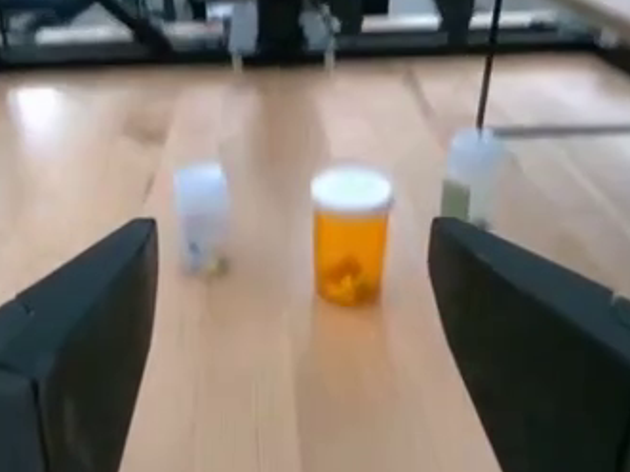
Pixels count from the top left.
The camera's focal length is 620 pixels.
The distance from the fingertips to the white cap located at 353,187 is 8.9 inches.
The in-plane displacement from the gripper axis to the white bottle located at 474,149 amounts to 5.2 inches to the right and 3.2 inches down.
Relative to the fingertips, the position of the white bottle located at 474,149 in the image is higher.
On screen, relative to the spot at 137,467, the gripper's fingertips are higher.
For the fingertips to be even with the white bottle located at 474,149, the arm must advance 10.3 inches.
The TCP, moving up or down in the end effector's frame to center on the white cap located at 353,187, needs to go 3.2 inches down.
